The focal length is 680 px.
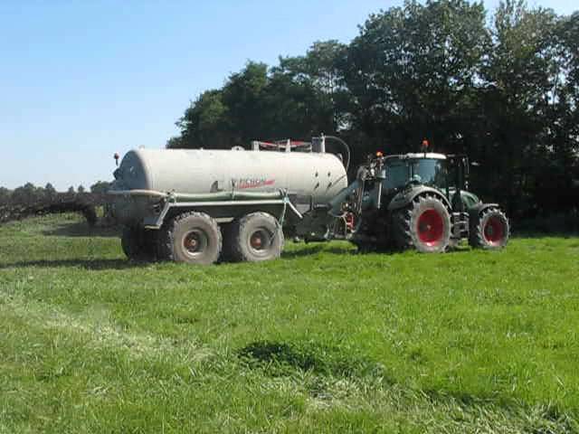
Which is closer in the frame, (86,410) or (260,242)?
(86,410)

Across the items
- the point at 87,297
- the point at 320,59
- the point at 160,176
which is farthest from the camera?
the point at 320,59

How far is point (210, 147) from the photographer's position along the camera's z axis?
36812 millimetres

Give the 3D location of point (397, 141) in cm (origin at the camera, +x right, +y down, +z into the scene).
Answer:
(468, -327, 2936)

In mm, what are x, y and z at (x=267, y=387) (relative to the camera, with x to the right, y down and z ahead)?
(-154, 1186, 4719)

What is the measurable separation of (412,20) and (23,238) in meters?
19.3

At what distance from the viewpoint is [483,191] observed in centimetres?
2756

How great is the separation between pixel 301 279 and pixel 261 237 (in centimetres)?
390

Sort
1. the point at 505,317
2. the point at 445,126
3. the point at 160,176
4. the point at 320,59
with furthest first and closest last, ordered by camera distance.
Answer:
the point at 320,59, the point at 445,126, the point at 160,176, the point at 505,317

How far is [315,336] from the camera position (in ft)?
19.1

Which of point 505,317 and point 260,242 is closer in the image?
point 505,317

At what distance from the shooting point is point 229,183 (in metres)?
13.9

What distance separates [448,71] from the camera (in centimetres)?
2944

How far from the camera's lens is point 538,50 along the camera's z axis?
1114 inches

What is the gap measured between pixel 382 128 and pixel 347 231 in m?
16.2

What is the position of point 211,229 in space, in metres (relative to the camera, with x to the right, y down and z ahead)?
(-1.55, 0.24, 13.44)

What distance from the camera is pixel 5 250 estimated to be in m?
16.8

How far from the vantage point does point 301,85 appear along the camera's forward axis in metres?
35.0

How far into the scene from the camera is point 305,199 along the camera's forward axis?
1532 cm

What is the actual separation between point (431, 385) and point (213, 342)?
217cm

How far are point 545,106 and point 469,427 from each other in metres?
26.4

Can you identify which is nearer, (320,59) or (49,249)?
(49,249)

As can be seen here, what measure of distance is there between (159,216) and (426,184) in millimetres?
5934
